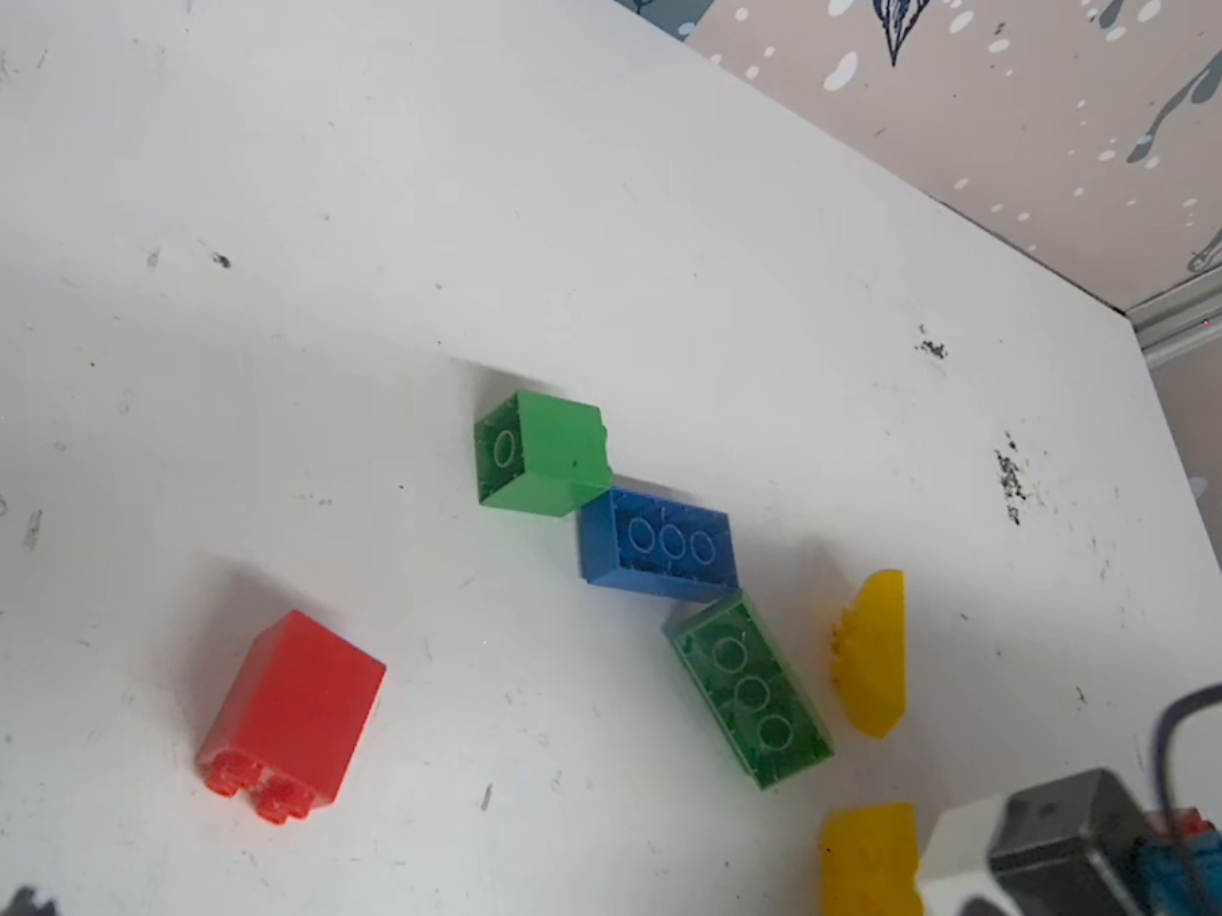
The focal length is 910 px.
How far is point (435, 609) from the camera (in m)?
0.31
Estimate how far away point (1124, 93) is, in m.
0.64
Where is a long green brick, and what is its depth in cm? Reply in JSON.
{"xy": [753, 688], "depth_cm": 34.8}
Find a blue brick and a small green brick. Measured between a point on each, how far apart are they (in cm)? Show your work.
Blue brick: at (656, 541), depth ≈ 35.1 cm
Small green brick: at (542, 453), depth ≈ 32.1 cm
Offset across the image ≈ 5.6 cm
Depth offset = 35.1 − 32.1 = 3.0 cm
Distance = √(offset across the image² + depth offset²) = √(5.6² + 3.0²) = 6.4 cm
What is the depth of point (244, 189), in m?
0.33
